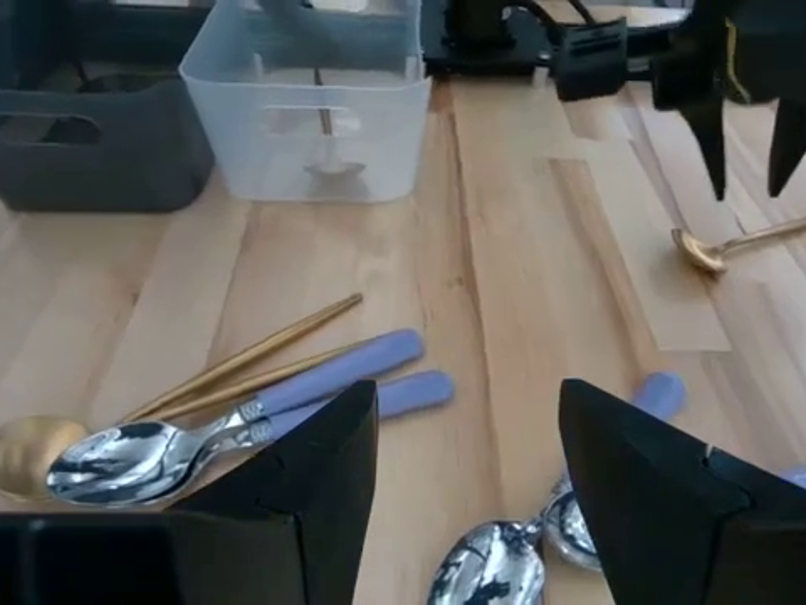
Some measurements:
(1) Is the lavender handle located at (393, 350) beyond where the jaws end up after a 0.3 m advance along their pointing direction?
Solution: nope
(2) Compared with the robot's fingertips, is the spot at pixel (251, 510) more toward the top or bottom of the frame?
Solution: bottom
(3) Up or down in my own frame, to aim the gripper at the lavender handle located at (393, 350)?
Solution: down
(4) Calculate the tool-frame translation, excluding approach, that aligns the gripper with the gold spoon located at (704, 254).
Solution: right 15 cm, then down 3 cm
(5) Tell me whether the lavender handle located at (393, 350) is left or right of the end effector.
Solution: left
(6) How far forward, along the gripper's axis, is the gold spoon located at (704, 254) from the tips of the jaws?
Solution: 22 cm
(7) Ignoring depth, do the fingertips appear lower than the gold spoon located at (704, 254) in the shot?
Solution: yep
